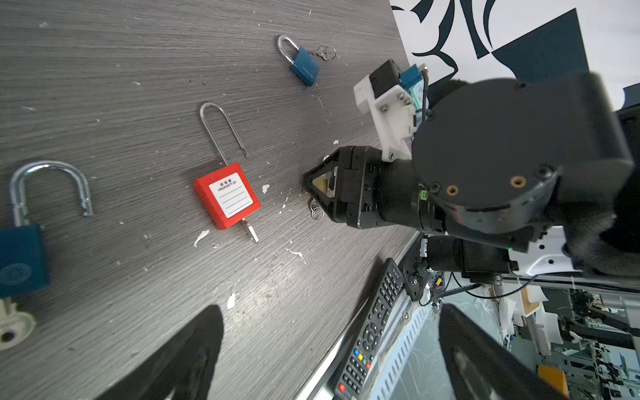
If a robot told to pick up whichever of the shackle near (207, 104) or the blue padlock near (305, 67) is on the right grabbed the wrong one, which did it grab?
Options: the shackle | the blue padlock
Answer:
the shackle
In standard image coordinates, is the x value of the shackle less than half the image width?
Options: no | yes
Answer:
yes
